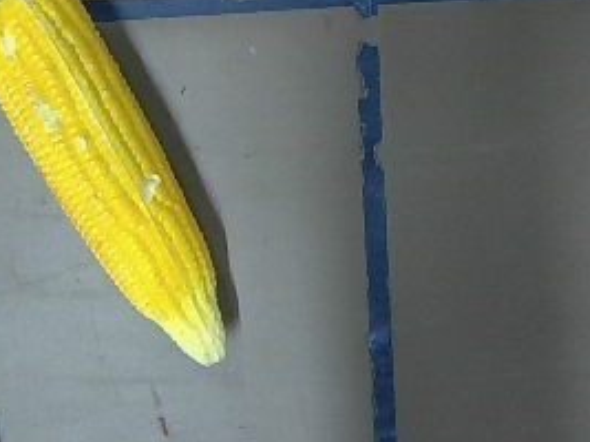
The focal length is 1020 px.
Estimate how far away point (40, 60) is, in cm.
41.8
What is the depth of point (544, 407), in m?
0.466
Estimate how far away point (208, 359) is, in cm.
44.7
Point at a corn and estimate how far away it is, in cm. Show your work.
Location: (47, 62)
Endpoints: (61, 203), (160, 145)
Apparent size = √((160 - 61)² + (203 - 145)²) = 115 px
Physical size ≈ 4.8 cm
Depth = focal length · physical size / apparent size = 1020 · 4.8 / 115 = 42.6 cm
